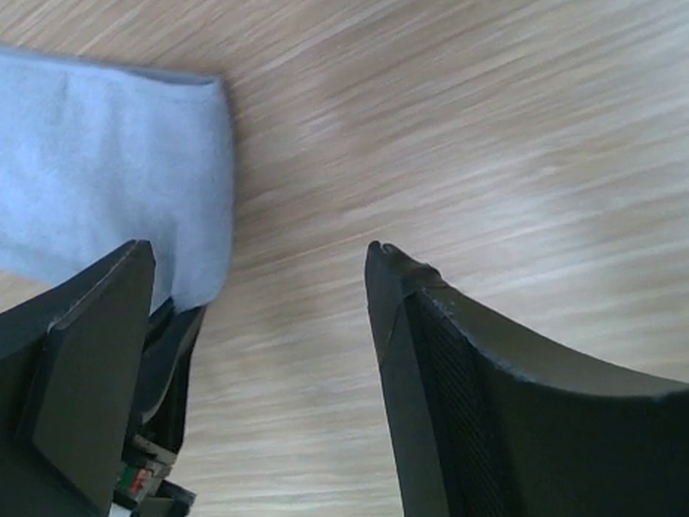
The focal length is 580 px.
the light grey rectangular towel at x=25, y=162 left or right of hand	left
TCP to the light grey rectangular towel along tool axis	0.150 m
